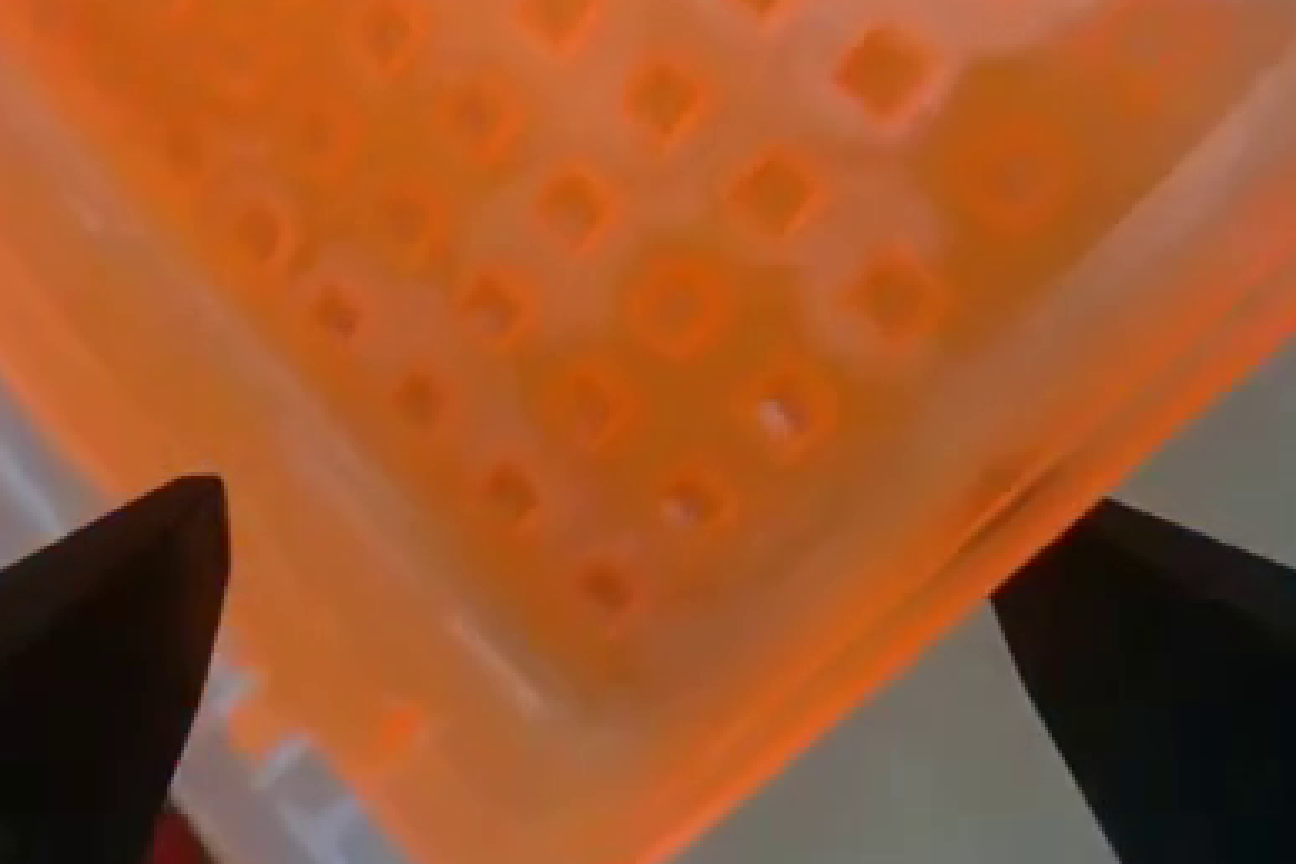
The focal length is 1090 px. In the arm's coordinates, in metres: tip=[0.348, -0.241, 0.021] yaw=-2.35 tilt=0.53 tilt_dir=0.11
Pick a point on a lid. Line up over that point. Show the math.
Lid: at (564, 246)
Going straight down, the gripper lands at: (696, 489)
Gap right in the image ≈ -0.017 m
Gap up in the image ≈ 0.030 m
Image right, in the arm's axes = (cos(yaw), sin(yaw)) = (cos(-2.35), sin(-2.35)) = (-0.703, -0.711)
Image up, in the arm's axes = (-sin(yaw), cos(yaw)) = (0.711, -0.703)
Move = gap right × image right + gap up × image up = -0.017 × (-0.703, -0.711) + 0.030 × (0.711, -0.703) = (0.033, -0.009) m
Goal = tip + move = (0.348, -0.241) + (0.033, -0.009) = (0.381, -0.250) m
Distance to move = √(0.033² + (-0.009)²) = 0.034 m
Already lined up (within 0.02 m)? 0.034 ≥ 0.02, so no
